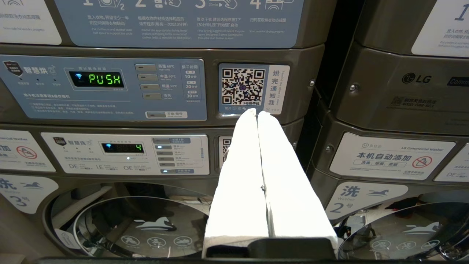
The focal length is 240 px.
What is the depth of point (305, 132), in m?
0.507
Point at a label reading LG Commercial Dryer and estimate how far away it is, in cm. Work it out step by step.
Position in the image: (370, 157)
Endpoints: (336, 153), (439, 162)
Size in pixels = sqrt((439 - 336)**2 + (162 - 153)**2) = 103 px
Actual size ~ 19.5 cm
Depth = focal length * actual size / size in pixels = 240 * 19.5 / 103 = 45.4 cm
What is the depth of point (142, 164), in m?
0.445
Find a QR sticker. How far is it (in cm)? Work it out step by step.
Position in the image: (242, 80)
Endpoints: (222, 86), (263, 87)
Size in pixels = sqrt((263 - 222)**2 + (87 - 86)**2) = 41 px
Actual size ~ 6.1 cm
Depth = focal length * actual size / size in pixels = 240 * 6.1 / 41 = 35.7 cm
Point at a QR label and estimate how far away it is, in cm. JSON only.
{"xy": [224, 139], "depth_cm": 42.2}
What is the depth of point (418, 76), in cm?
33.6
